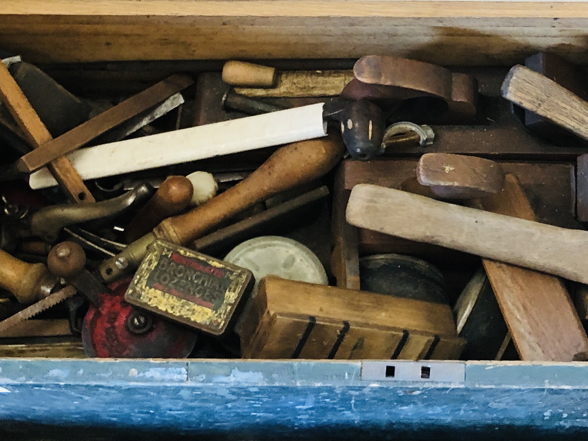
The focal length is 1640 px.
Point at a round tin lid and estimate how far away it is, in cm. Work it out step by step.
Location: (276, 259)
Opposite edges: (229, 250), (325, 269)
Size in the image = sqrt((325 - 229)**2 + (269 - 250)**2) = 98 px
Real size ~ 7.7 cm
Depth = focal length * real size / size in the image = 1640 * 7.7 / 98 = 128.9 cm
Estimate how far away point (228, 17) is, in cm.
128.1
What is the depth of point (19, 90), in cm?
127.7
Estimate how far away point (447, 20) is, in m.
1.283
